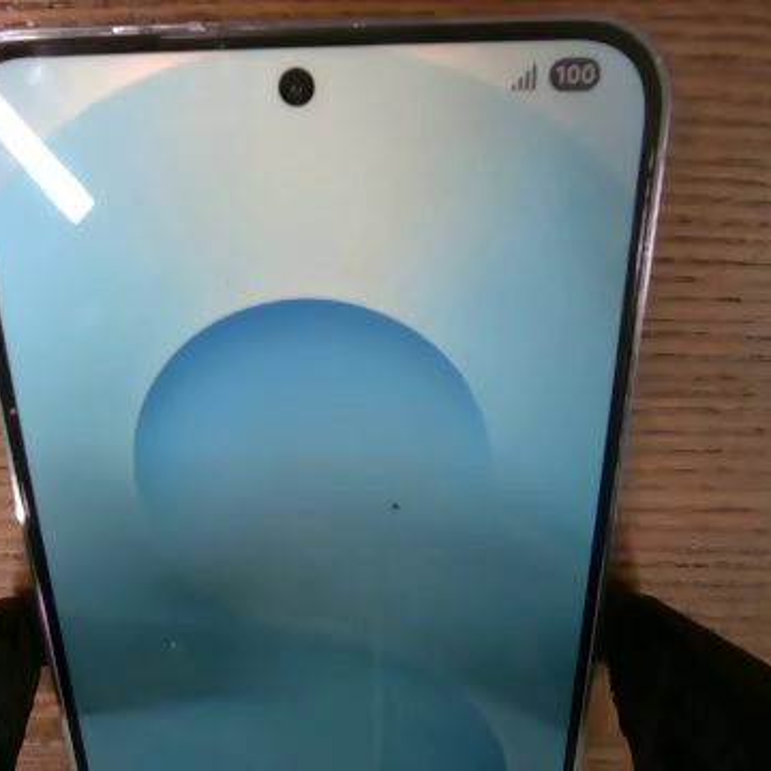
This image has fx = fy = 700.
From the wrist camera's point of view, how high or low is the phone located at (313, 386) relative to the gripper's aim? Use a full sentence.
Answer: In the wrist camera image, the vertical offset of the phone located at (313, 386) from the gripper's pointing line is 39 mm up.
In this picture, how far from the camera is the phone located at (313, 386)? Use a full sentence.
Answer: From the viewpoint of this photo, the phone located at (313, 386) is 77 mm away.
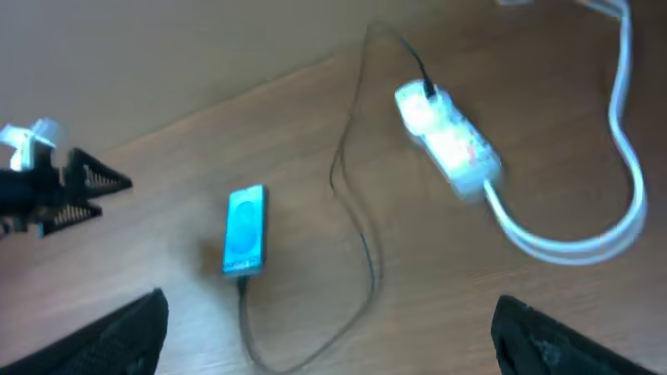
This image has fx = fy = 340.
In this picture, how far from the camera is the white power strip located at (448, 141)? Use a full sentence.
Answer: From the viewpoint of this photo, the white power strip located at (448, 141) is 478 mm away.
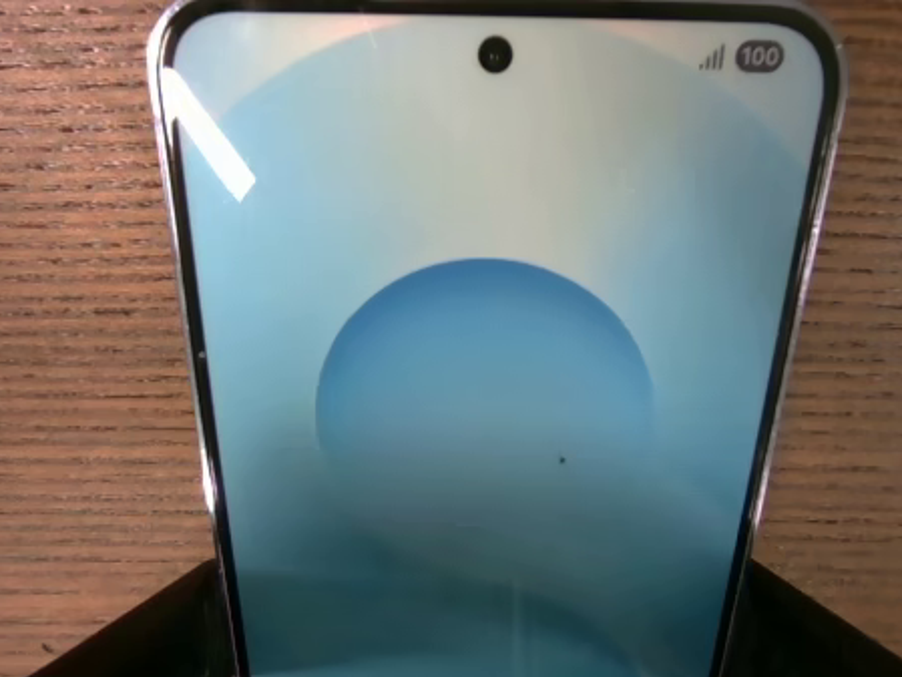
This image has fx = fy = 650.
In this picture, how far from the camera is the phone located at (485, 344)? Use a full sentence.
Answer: From the viewpoint of this photo, the phone located at (485, 344) is 75 mm away.
